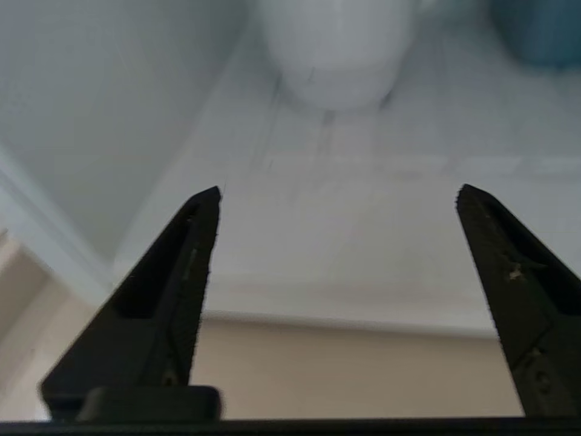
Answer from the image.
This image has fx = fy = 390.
distance camera the point at (405, 89)
In centimeters, please.
22.1 cm

Which lies at a shorter distance from the camera: the cup located at (337, 55) or the point at (485, 55)?
The cup located at (337, 55)

Determine the distance from the point at (485, 55) to the point at (321, 285). In centimeters, please.
17.6 cm

Tell me which of the point at (0, 289) and the point at (353, 244) is more distant from the lens.
The point at (0, 289)

Report the depth value at the point at (207, 154). In centimeters, please.
21.8 cm

What is the depth value of the point at (321, 285)? In centimeters, please.
15.4 cm

